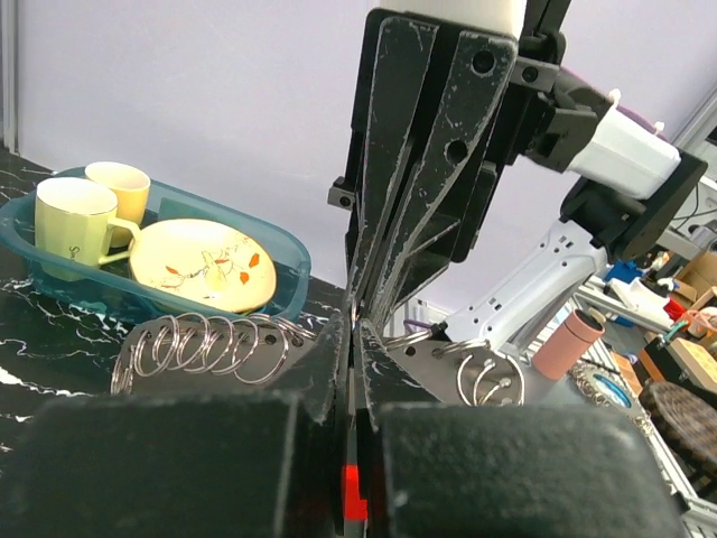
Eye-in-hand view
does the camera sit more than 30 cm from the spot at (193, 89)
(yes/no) yes
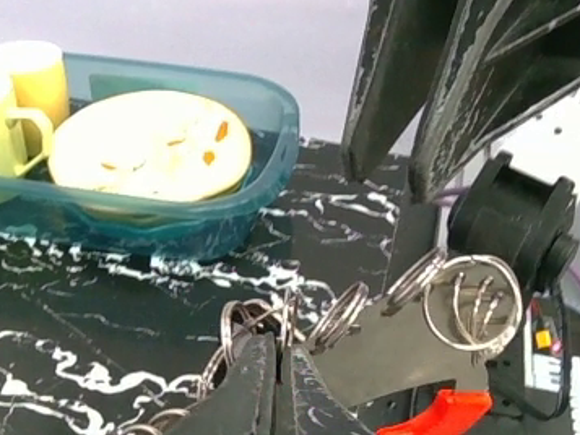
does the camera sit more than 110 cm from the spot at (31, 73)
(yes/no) no
